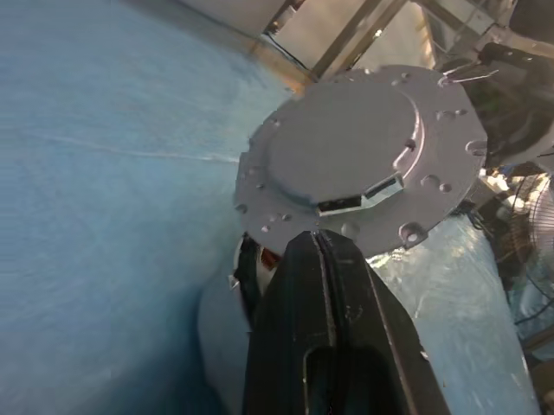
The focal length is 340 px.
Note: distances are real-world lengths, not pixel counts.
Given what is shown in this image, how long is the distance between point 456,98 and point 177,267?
12.9 centimetres

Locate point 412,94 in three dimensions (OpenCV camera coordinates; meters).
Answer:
(0.050, -0.043, 0.127)

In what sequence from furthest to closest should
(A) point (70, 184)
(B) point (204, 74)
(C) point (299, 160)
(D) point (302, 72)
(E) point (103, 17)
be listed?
(D) point (302, 72), (B) point (204, 74), (E) point (103, 17), (A) point (70, 184), (C) point (299, 160)

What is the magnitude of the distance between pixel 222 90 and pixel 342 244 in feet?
1.142

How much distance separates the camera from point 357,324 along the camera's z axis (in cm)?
6.1

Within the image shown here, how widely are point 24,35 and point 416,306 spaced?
0.363 metres

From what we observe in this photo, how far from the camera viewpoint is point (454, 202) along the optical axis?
3.83 inches

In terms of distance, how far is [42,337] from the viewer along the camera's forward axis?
0.322 ft

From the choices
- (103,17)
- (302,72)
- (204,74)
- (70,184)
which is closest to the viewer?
(70,184)

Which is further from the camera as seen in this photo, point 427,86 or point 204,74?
point 204,74

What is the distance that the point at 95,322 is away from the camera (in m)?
0.110

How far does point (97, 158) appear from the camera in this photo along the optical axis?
6.76 inches

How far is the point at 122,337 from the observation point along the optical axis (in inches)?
4.39

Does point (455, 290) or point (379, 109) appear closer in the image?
point (379, 109)

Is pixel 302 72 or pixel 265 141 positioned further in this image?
pixel 302 72

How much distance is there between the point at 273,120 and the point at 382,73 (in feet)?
0.161

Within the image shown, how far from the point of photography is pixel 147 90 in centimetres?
26.7

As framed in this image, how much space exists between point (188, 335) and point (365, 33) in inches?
42.58

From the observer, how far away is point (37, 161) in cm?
14.6

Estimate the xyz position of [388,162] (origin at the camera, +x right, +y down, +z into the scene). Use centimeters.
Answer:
(3.5, -1.5, 10.9)

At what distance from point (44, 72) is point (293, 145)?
0.558 ft

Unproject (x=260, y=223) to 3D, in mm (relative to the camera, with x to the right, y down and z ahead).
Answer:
(-6, 5, 120)

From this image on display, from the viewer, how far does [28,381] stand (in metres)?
0.088
